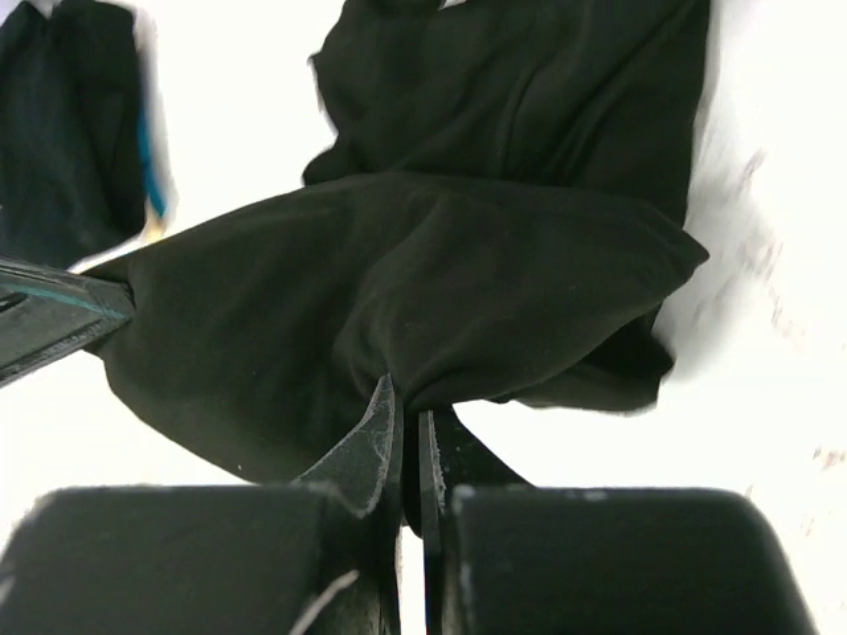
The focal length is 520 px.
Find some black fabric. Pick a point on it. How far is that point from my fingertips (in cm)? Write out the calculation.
Where the fingertips would meet: pixel (414, 391), depth: about 14.9 cm
Black fabric: pixel (339, 274), depth: about 18.8 cm
Forward = object depth - fingertip depth = 18.8 - 14.9 = 3.9 cm
Right of the fingertips: about -2.8 cm
Down from the fingertips: about -3.7 cm
Distance = sqrt(forward^2 + right^2 + down^2) = sqrt(3.9^2 + (-2.8)^2 + (-3.7)^2) = 6.1 cm
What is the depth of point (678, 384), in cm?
23.9
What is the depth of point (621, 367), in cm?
22.5
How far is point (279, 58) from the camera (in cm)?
39.5
